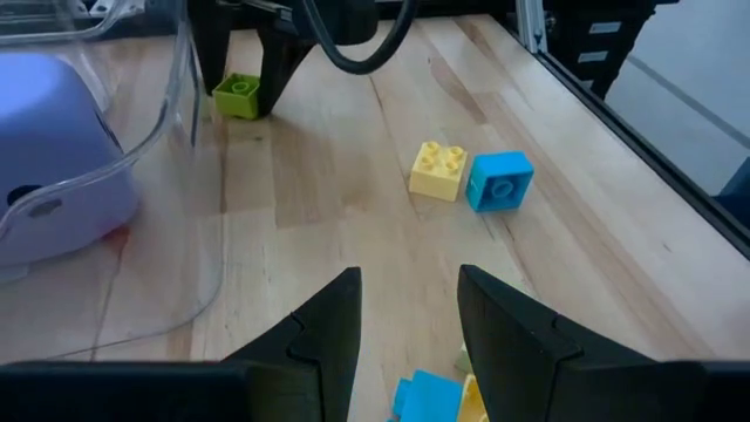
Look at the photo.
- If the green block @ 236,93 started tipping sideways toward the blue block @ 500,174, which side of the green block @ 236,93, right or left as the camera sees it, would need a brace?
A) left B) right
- B
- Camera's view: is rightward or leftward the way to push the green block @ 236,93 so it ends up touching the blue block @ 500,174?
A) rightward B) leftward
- A
